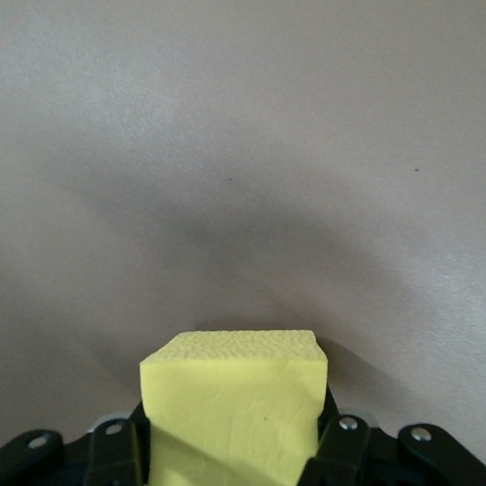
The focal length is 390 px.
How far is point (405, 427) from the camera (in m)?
0.111
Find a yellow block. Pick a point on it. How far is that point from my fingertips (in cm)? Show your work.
Where the fingertips would meet: pixel (241, 387), depth ≈ 16.4 cm
Yellow block: pixel (232, 399), depth ≈ 12.2 cm
Forward = object depth - fingertip depth = 12.2 - 16.4 = -4.2 cm
Right of the fingertips ≈ 0.0 cm
Down from the fingertips ≈ -1.1 cm
Distance = √(forward² + right² + down²) = √((-4.2)² + 0.0² + (-1.1)²) = 4.3 cm
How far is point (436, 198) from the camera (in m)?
0.179
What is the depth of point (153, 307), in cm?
20.4
